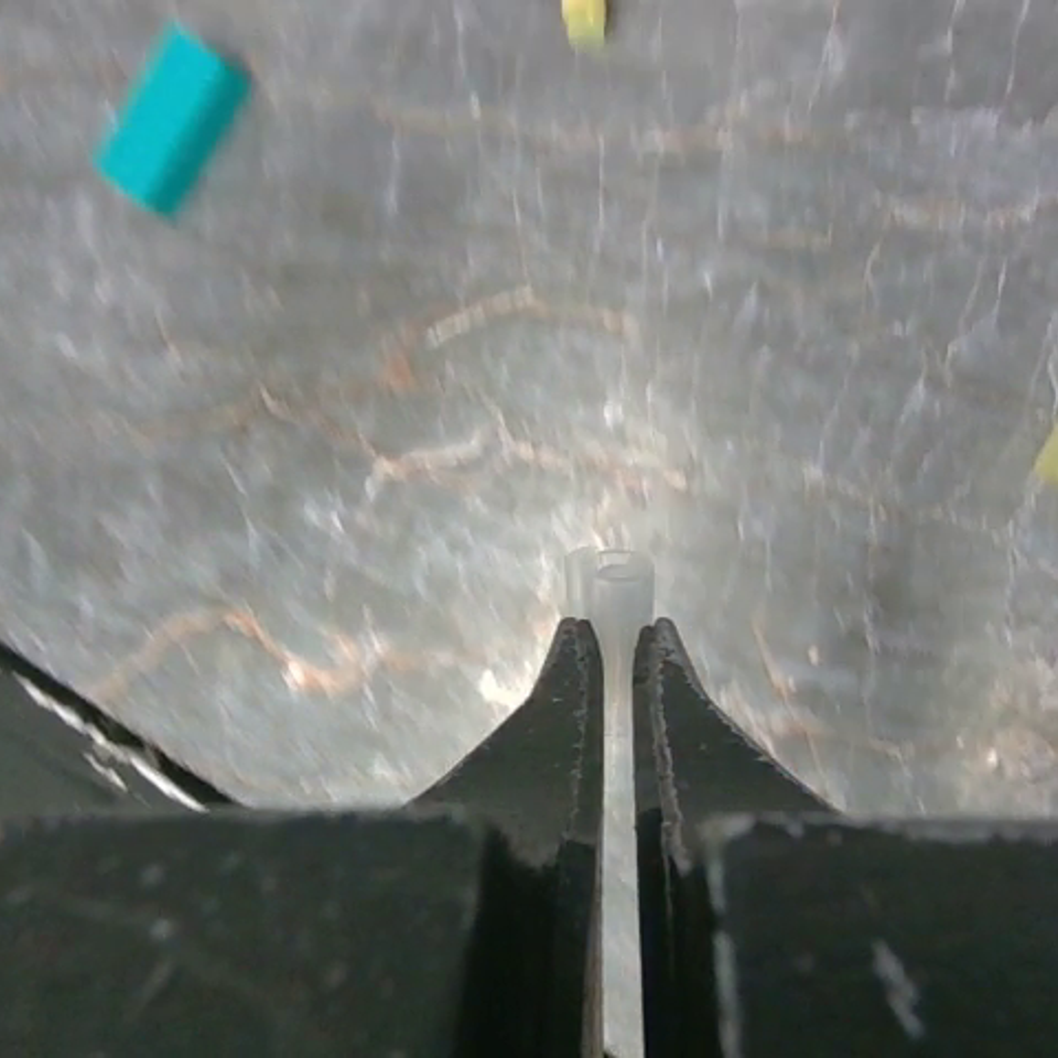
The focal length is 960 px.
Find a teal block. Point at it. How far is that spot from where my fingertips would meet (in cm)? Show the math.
Where the fingertips would meet: at (624, 639), depth ≈ 15.0 cm
Teal block: at (195, 87), depth ≈ 27.4 cm
Ahead = object depth − fingertip depth = 27.4 − 15.0 = 12.4 cm
Right of the fingertips ≈ -12.6 cm
Down from the fingertips ≈ -14.6 cm
Total distance = √(ahead² + right² + down²) = √(12.4² + (-12.6)² + (-14.6)²) = 22.9 cm
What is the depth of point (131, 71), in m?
0.297
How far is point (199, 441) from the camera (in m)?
0.286
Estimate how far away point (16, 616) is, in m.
0.305
